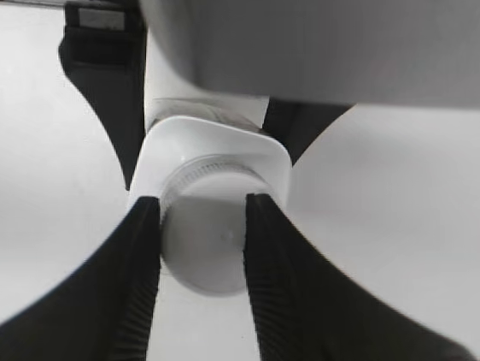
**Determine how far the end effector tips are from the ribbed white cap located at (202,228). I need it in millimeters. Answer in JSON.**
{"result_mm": 9}

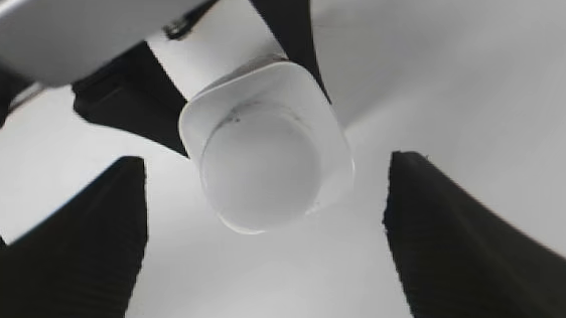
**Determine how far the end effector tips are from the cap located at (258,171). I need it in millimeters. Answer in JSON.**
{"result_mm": 37}

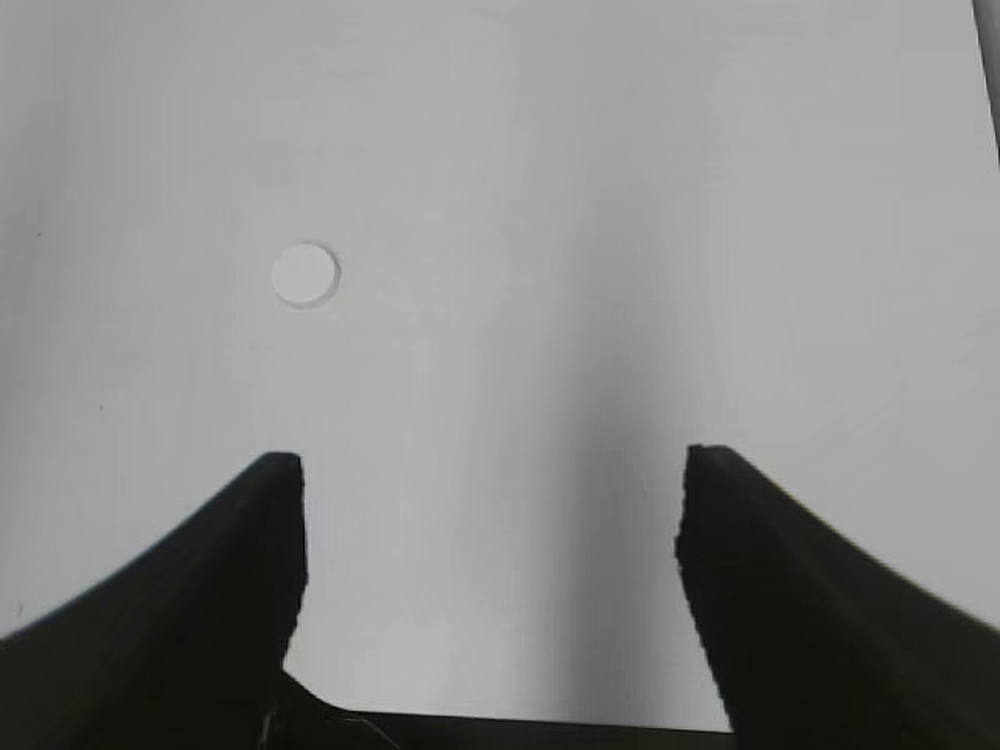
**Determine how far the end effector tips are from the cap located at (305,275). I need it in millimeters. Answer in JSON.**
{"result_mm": 378}

